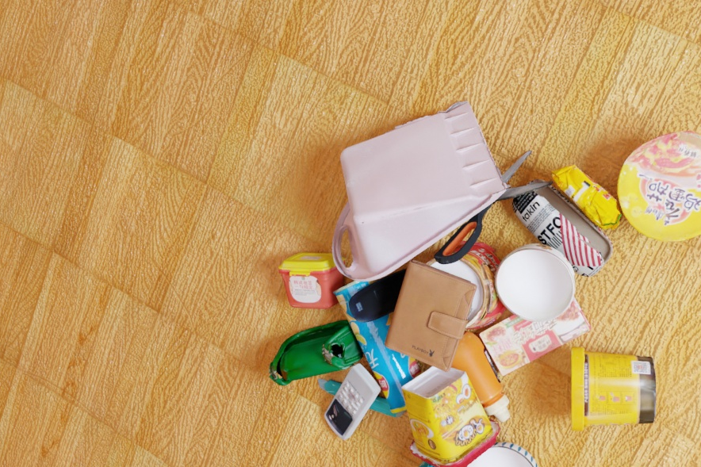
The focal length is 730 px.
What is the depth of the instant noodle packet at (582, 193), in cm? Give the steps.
Opposite edges: (555, 169), (617, 226)
Real span ≈ 11.5 cm
Apparent span = √((617 - 555)² + (226 - 169)²) = 84 px
Distance from the camera = focal length · real span / apparent span = 730 · 11.5 / 84 = 99.9 cm
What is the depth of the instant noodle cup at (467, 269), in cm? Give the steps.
Opposite edges: (436, 260), (478, 329)
Real span ≈ 11.9 cm
Apparent span = √((478 - 436)² + (329 - 260)²) = 81 px
Distance from the camera = focal length · real span / apparent span = 730 · 11.9 / 81 = 107.2 cm
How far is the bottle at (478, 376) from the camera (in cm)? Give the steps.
Opposite edges: (464, 333), (504, 422)
Real span ≈ 14.8 cm
Apparent span = √((504 - 464)² + (422 - 333)²) = 98 px
Distance from the camera = focal length · real span / apparent span = 730 · 14.8 / 98 = 110.2 cm
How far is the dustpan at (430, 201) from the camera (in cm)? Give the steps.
Opposite edges: (332, 248), (500, 171)
Real span ≈ 27.0 cm
Apparent span = √((500 - 332)² + (248 - 171)²) = 185 px
Distance from the camera = focal length · real span / apparent span = 730 · 27.0 / 185 = 106.5 cm
